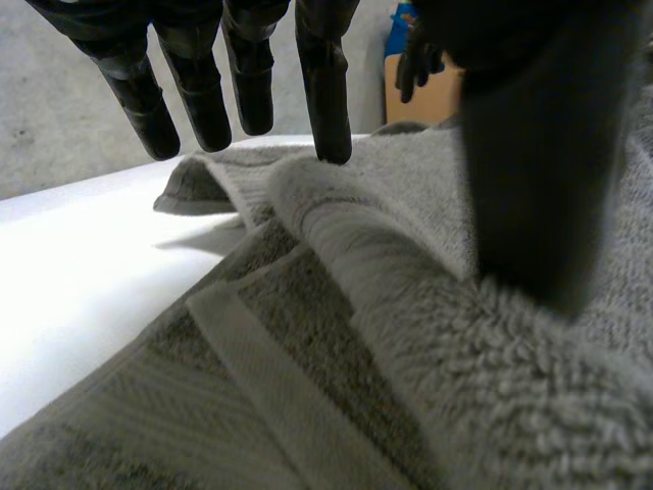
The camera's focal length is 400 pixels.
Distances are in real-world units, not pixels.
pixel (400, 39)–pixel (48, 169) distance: 0.98 meters
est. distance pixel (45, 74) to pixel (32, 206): 0.20 meters
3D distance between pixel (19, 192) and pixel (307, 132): 0.61 meters
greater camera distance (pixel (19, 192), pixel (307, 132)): Pixel (307, 132)
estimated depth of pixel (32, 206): 0.45 meters
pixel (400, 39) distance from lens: 1.15 meters
